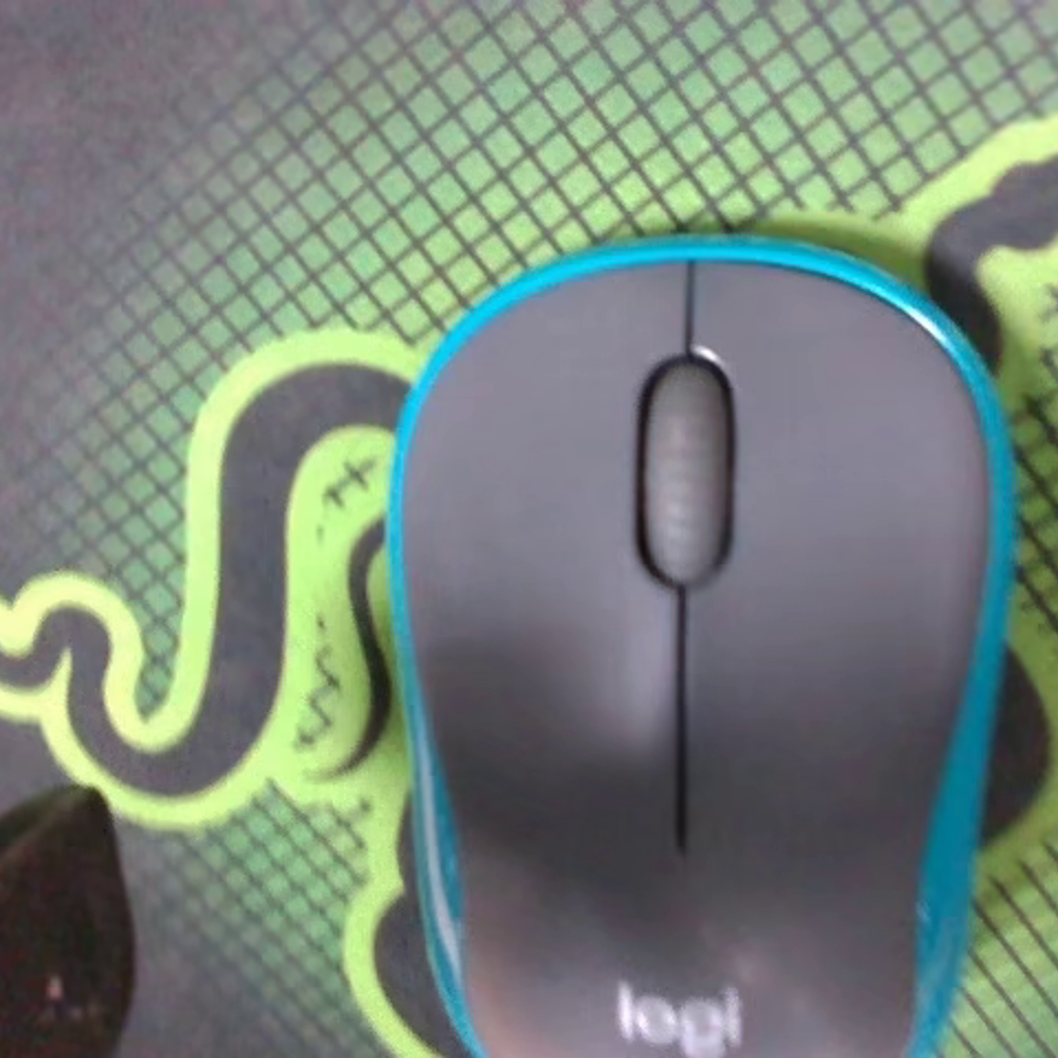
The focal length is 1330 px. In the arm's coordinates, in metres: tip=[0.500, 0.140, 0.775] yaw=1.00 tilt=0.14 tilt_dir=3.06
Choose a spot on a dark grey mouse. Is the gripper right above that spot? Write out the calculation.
Dark grey mouse: pixel (693, 664)
Spot straight below the gripper: (664, 862)
Gap right in the picture ≈ 0.002 m
Gap up in the picture ≈ 0.020 m
Picture right, in the arm's axes = (cos(yaw), sin(yaw)) = (cos(1.00), sin(1.00)) = (0.540, 0.841)
Picture up, in the arm's axes = (-sin(yaw), cos(yaw)) = (-0.841, 0.540)
Move = gap right × picture right + gap up × picture up = 0.002 × (0.540, 0.841) + 0.020 × (-0.841, 0.540) = (-0.016, 0.012) m
Goal = tip + move = (0.500, 0.140) + (-0.016, 0.012) = (0.484, 0.152) m
Length of the move = √((-0.016)² + 0.012²) = 0.02000 m
Lined up (within 0.02 m)? 0.02000 ≥ 0.02, so no
